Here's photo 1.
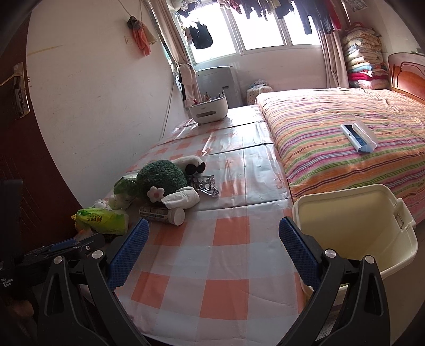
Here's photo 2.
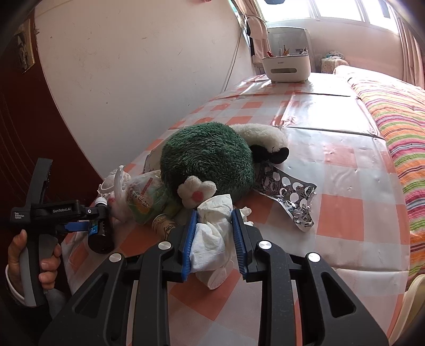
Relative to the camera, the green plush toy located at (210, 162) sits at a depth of 0.14 m.
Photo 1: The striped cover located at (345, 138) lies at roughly 0.34 m from the camera.
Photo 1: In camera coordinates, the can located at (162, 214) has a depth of 0.29 m.
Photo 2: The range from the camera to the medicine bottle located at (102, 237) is 0.18 m.
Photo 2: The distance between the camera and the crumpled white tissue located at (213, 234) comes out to 0.10 m.
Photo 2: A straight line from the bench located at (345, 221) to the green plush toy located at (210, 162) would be 0.15 m long.
